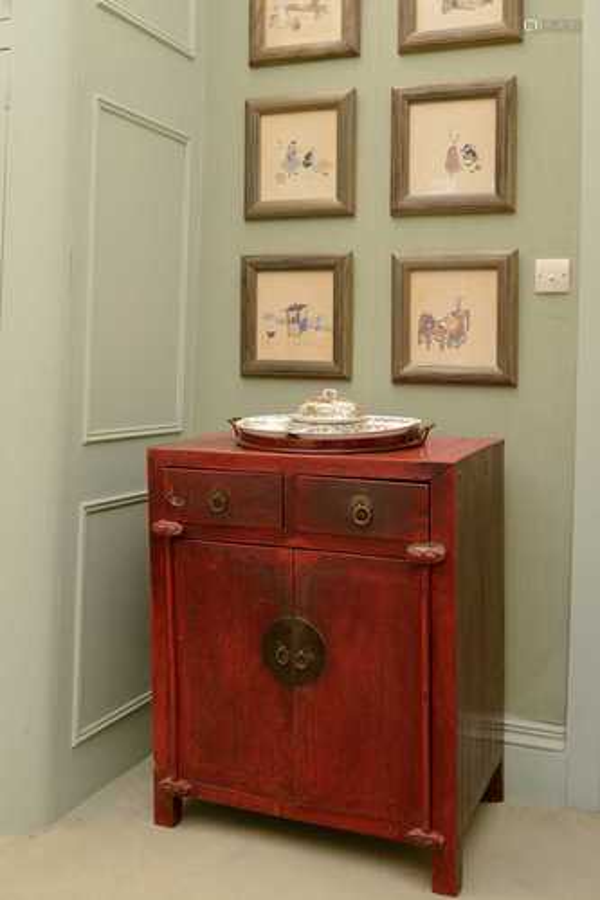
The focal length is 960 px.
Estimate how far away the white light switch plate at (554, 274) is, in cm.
241.6
